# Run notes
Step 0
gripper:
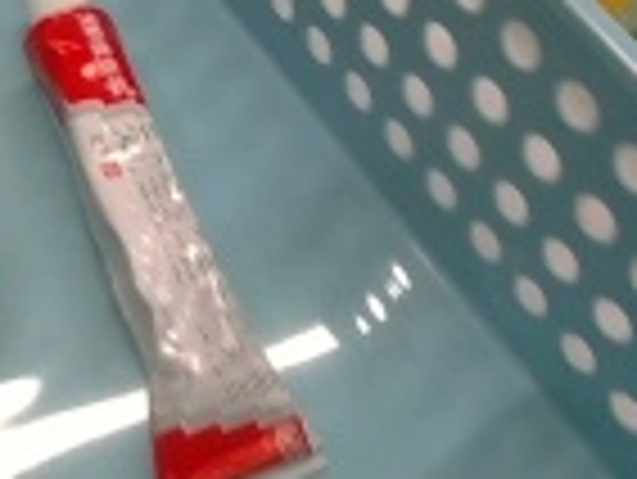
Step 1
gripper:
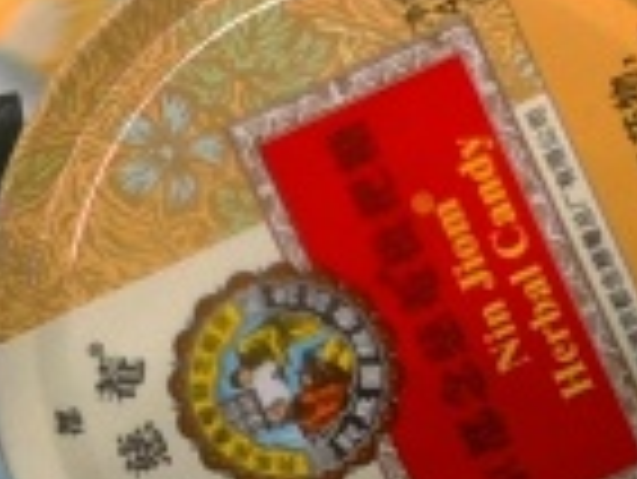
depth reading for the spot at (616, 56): 0.07 meters
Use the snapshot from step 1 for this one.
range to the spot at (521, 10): 0.07 meters
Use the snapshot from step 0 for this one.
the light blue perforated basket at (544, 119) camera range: 0.17 meters
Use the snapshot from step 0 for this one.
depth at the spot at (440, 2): 0.18 meters
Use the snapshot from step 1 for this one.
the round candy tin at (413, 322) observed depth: 0.07 meters
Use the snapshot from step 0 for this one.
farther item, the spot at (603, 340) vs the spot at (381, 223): the spot at (381, 223)
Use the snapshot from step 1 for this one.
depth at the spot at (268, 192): 0.07 meters
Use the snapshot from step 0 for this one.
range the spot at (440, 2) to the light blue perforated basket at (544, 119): 0.03 meters
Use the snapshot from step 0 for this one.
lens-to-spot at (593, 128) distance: 0.17 meters
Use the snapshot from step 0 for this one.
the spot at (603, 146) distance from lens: 0.17 meters
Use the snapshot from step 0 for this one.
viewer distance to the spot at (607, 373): 0.19 meters
